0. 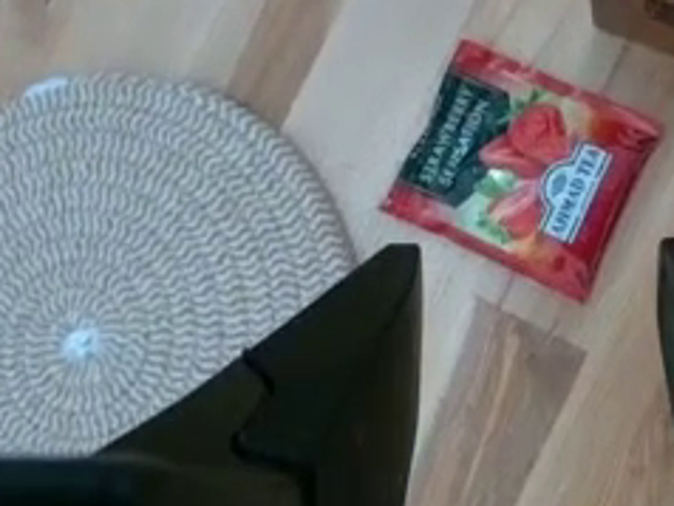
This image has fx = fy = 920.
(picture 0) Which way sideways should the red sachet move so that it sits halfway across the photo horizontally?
left
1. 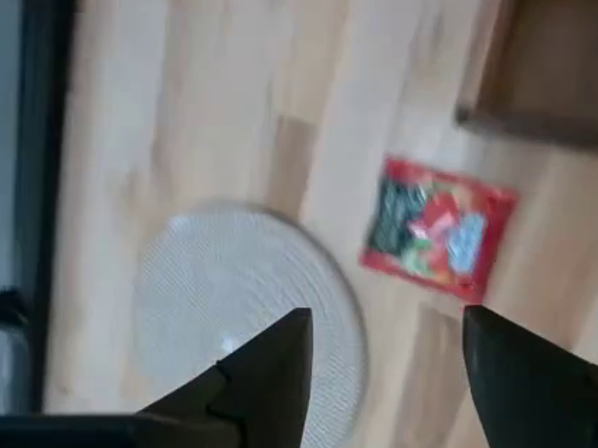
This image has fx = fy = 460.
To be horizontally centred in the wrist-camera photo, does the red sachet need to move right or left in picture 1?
left
